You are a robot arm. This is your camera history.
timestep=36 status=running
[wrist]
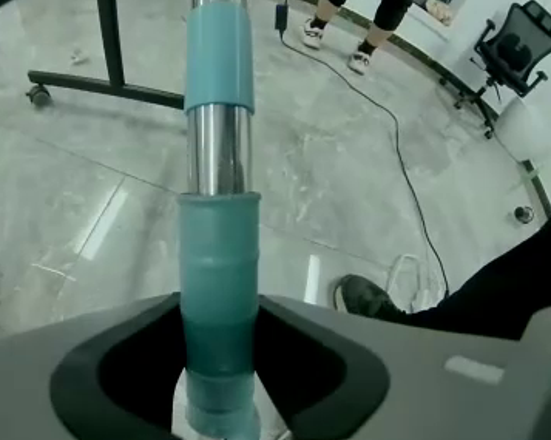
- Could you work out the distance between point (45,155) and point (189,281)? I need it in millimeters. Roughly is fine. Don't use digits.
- Six hundred two millimetres
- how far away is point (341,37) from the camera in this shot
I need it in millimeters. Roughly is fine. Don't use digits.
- One thousand three hundred fifty millimetres
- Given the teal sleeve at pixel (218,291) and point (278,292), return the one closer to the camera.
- The teal sleeve at pixel (218,291)
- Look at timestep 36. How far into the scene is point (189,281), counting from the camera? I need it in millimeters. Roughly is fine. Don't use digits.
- Seventy-nine millimetres
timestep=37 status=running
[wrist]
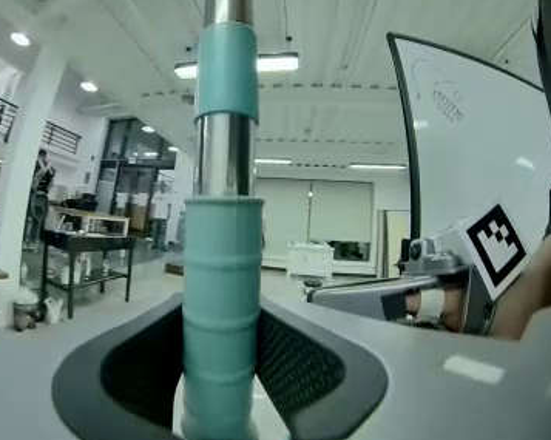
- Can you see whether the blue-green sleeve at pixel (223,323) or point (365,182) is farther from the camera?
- Point (365,182)
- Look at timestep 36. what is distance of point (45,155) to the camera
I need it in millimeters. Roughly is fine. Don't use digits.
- Three hundred sixty-three millimetres
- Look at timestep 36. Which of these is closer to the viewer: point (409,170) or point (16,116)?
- Point (16,116)
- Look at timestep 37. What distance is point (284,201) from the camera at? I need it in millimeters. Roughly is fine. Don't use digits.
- Six thousand two hundred sixty-two millimetres
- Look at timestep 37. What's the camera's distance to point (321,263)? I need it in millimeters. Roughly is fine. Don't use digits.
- Five thousand three hundred seventy-five millimetres
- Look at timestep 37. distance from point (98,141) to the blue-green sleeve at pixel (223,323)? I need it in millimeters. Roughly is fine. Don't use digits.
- Eight thousand nine hundred eighty millimetres
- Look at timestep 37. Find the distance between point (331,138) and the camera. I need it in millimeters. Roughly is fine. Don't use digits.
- Four thousand two hundred fifty-six millimetres
